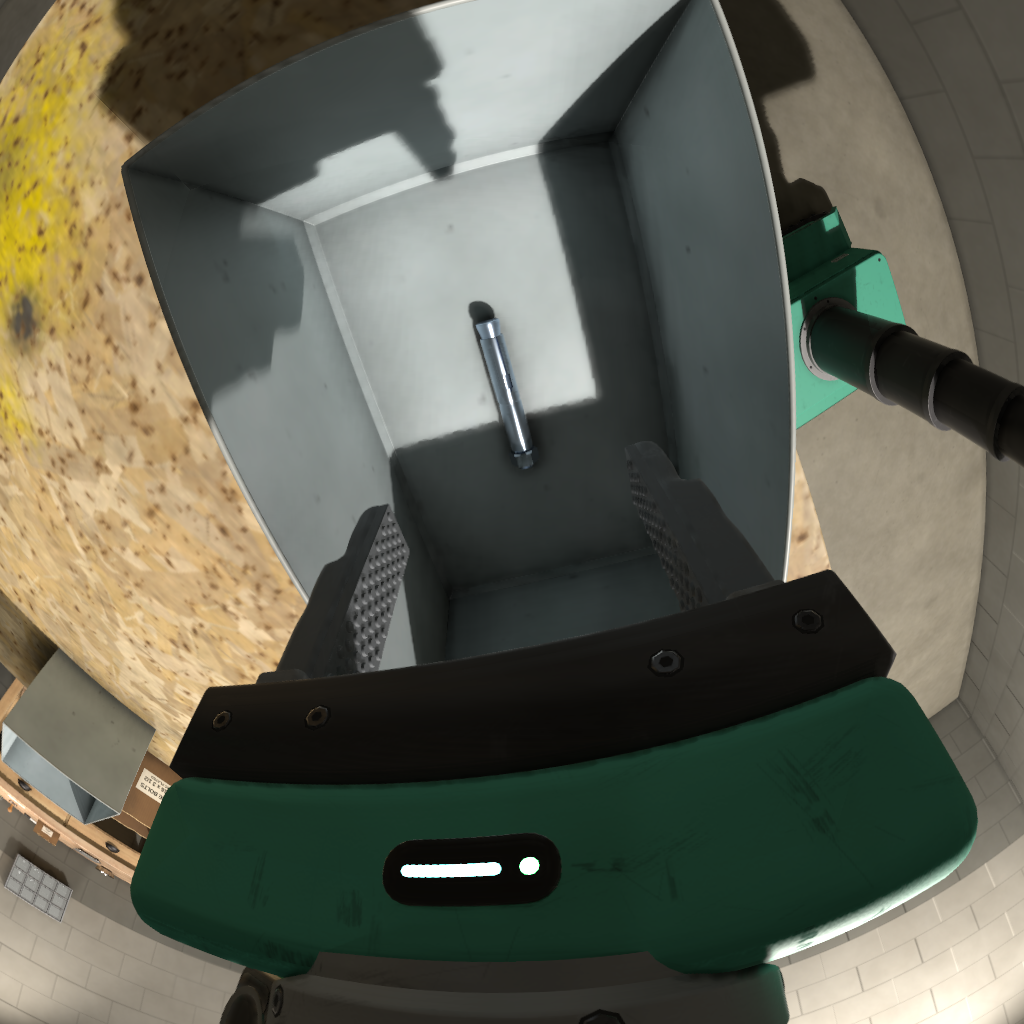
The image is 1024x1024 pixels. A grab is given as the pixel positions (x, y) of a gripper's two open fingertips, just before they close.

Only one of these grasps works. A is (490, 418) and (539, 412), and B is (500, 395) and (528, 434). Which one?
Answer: A

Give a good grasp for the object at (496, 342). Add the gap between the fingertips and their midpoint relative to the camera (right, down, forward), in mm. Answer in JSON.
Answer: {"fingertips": [[478, 401], [539, 387]], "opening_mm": 35, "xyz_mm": [-2, -66, 259]}

